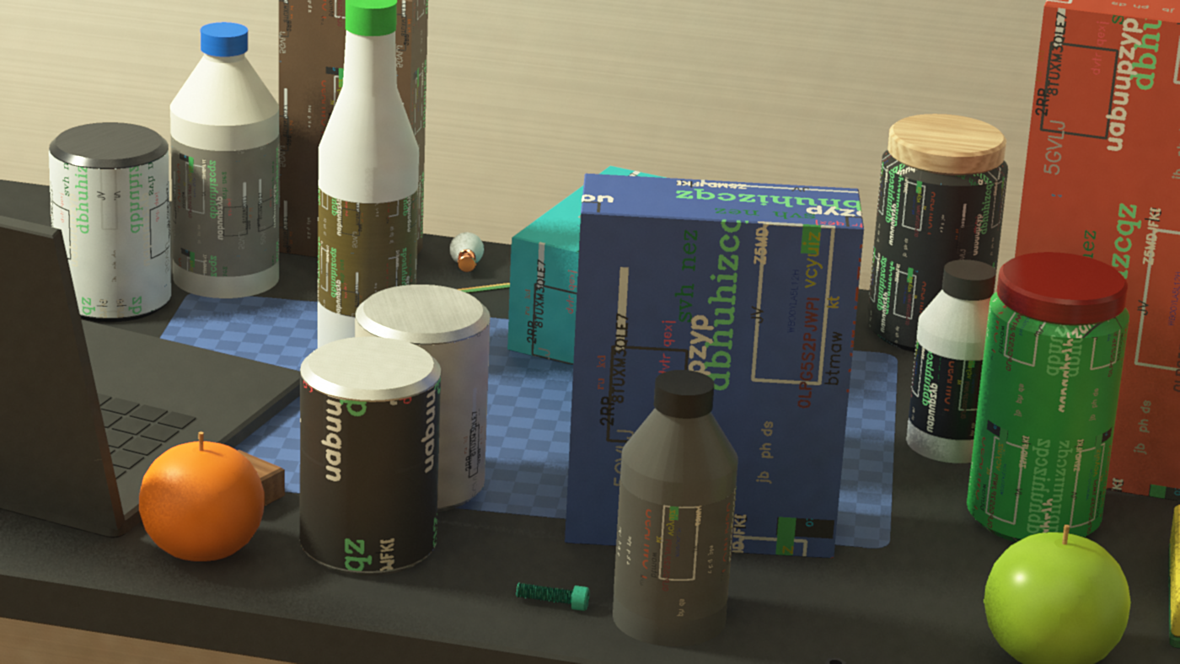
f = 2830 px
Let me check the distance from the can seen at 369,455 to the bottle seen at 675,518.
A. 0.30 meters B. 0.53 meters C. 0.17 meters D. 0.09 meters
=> C.
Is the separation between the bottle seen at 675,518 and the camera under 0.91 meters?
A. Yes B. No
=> B.
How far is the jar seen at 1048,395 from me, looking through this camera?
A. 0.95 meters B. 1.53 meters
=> B.
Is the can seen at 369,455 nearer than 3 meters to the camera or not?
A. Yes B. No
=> A.
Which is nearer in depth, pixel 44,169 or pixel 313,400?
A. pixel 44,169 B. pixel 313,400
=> B.
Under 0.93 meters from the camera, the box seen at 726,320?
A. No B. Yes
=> A.
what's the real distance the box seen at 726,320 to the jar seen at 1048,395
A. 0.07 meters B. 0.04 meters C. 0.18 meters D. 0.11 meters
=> C.
